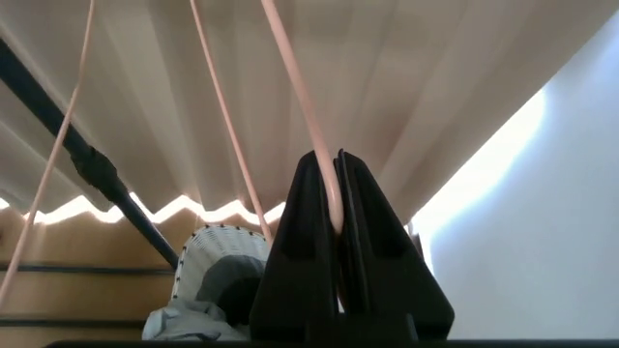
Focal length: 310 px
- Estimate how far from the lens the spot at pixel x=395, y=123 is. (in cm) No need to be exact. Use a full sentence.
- The z-distance from the camera to the spot at pixel x=395, y=123 is 81 centimeters.
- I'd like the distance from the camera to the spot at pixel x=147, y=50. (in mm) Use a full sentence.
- The distance between the lens and the spot at pixel x=147, y=50 is 547 millimeters.
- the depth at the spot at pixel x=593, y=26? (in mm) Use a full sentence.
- Along the camera's viewing axis, the spot at pixel x=593, y=26 is 473 millimeters out.
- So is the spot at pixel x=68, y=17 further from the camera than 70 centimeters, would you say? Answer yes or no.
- no
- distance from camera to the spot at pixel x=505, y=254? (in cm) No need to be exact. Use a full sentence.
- The z-distance from the camera to the spot at pixel x=505, y=254 is 70 centimeters.
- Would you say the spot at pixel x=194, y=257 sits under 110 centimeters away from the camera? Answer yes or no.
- yes
